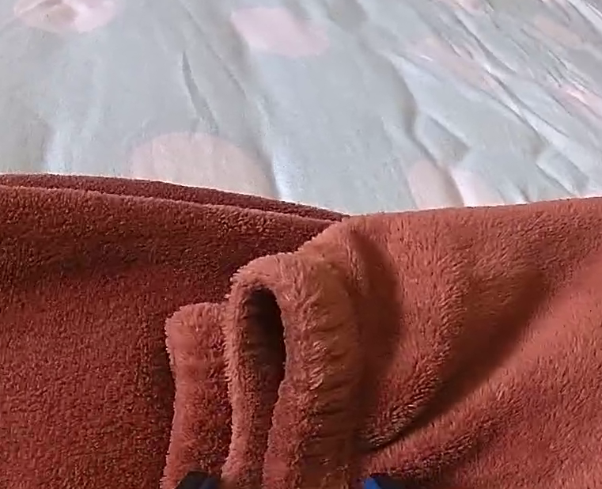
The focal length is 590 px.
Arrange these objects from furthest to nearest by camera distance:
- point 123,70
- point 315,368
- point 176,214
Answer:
point 123,70, point 176,214, point 315,368

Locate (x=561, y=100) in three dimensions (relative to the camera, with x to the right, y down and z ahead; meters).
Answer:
(0.233, -0.138, 0.489)

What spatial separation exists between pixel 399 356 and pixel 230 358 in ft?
0.161

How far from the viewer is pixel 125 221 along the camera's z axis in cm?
19.9

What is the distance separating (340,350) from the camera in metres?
0.149

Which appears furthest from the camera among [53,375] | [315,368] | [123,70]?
[123,70]

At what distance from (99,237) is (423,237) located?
109mm

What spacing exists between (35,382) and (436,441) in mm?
121

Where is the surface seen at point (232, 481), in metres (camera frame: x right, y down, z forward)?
(-0.017, 0.057, 0.135)

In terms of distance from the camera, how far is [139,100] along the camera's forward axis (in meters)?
0.304

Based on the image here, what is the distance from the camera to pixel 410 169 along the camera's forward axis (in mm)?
337

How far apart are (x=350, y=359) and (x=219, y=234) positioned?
0.082 m

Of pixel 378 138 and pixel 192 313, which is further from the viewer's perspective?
pixel 378 138

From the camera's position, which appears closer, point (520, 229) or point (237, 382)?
point (237, 382)

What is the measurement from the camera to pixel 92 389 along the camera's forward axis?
0.166 meters

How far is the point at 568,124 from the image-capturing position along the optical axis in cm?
45.9

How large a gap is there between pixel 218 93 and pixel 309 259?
0.203 meters

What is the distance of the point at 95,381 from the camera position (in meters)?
0.168

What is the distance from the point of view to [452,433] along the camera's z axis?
0.160m

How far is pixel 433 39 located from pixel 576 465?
1.319 feet

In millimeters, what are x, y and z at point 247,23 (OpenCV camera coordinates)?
(-37, -159, 398)

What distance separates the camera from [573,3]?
0.814 m

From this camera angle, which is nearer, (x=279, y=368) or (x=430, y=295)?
(x=279, y=368)
